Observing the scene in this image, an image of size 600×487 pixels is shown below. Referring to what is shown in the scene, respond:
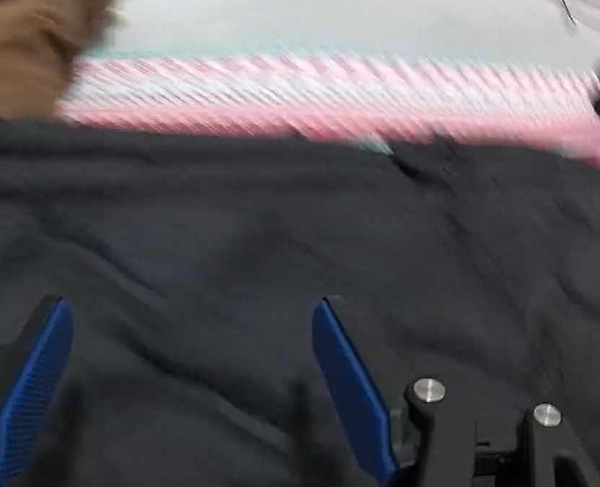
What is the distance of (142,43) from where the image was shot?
1.612 feet

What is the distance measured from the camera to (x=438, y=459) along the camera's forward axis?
64 mm

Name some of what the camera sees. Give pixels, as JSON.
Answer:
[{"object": "large dark garment", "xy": [244, 258]}]

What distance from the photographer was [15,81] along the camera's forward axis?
255mm

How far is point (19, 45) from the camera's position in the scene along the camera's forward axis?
268mm

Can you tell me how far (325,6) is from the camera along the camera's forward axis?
2.020 ft

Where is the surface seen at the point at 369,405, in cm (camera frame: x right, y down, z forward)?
(1.4, 2.9, 7.7)

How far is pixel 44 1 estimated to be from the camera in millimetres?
301

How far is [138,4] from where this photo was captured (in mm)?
562

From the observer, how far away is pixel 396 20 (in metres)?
0.62
